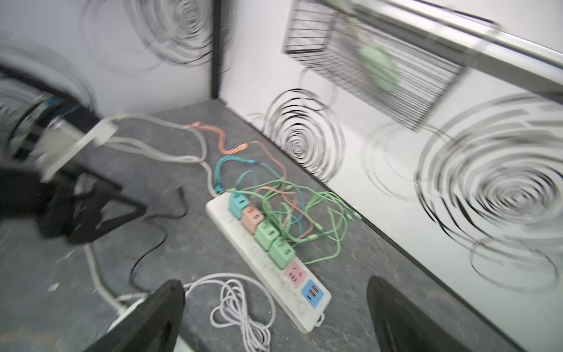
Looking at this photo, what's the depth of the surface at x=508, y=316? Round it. It's roughly 45 cm from the lens.
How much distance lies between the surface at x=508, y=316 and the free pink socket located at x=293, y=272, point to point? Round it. Roughly 51 cm.
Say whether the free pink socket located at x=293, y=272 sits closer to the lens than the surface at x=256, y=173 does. yes
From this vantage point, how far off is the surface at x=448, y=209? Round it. It's 46 cm away.
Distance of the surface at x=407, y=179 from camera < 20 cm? no
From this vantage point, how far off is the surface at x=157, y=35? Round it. Approximately 59 cm.
